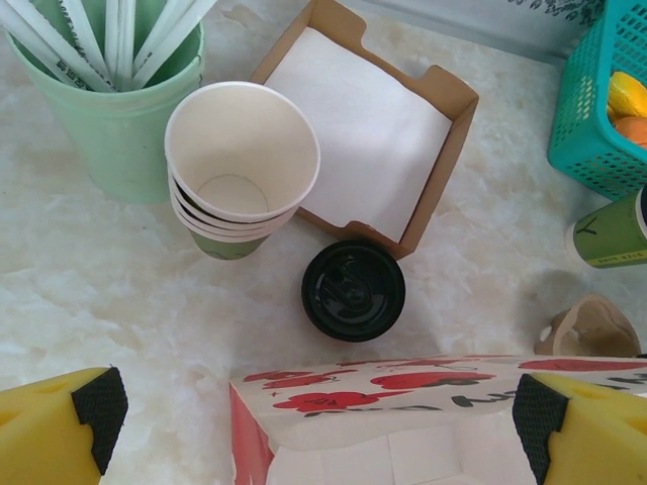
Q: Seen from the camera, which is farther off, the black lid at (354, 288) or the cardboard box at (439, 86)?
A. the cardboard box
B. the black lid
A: A.
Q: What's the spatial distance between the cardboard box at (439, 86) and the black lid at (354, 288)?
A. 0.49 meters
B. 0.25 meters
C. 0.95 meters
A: B.
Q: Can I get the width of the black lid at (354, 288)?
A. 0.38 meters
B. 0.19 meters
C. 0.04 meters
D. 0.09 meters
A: D.
